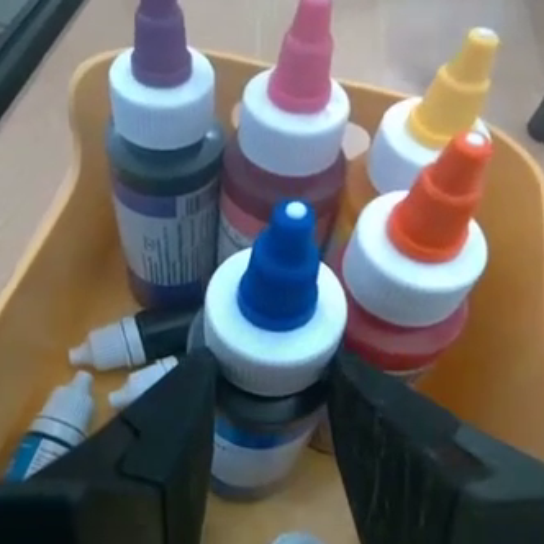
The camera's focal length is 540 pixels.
Operator: Sideways move to line up with the food coloring bottles at pixel [308, 181], please.
Robot: 0.9 cm to the right
Operator: Give the along-axis distance from the fingertip plane to the food coloring bottles at pixel [308, 181].
Robot: around 3.9 cm
Operator: For the gripper to line up with the food coloring bottles at pixel [308, 181], what vertical move in the gripper's own frame is needed?
Robot: 3.5 cm up
Operator: For alignment with the blue-capped bottle at pixel [267, 336], what lateral step should the arm take?
Robot: 0.3 cm to the left
Operator: For alignment with the blue-capped bottle at pixel [267, 336], how much vertical motion in the tool frame does the gripper need?
Robot: 1.5 cm up
Operator: Estimate the camera's range to the blue-capped bottle at pixel [267, 336].
Robot: around 9.7 cm
